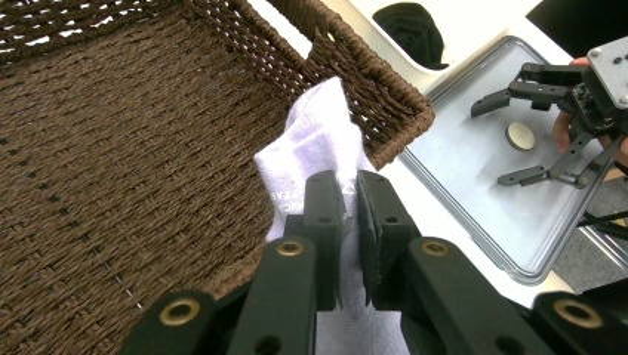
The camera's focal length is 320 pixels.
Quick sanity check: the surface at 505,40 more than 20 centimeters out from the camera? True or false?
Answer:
True.
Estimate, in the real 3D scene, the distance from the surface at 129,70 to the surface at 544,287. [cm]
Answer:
42.8
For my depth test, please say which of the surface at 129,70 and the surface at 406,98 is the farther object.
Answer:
surface at 129,70
